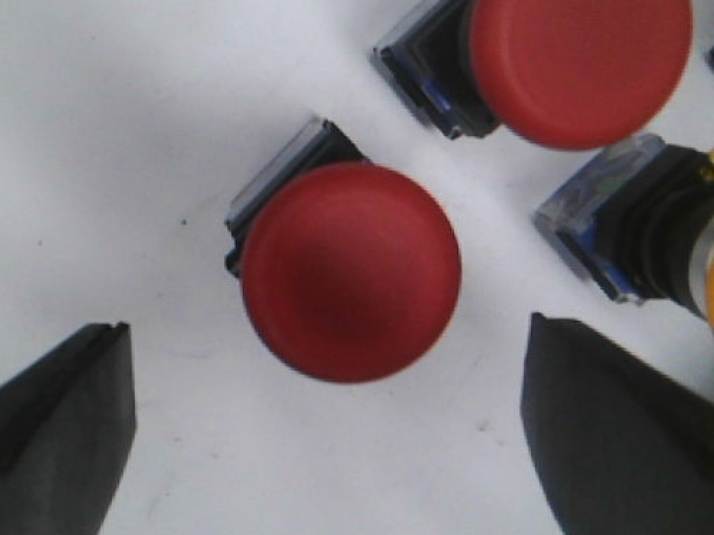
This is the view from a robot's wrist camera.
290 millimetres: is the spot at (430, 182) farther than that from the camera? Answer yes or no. No.
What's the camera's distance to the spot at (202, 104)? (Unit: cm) The camera is 17.7 centimetres from the spot at (202, 104).
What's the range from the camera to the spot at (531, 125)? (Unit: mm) The depth is 117 millimetres.
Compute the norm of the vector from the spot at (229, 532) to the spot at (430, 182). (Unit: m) Approximately 0.117 metres.
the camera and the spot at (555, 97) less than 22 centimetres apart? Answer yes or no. Yes.
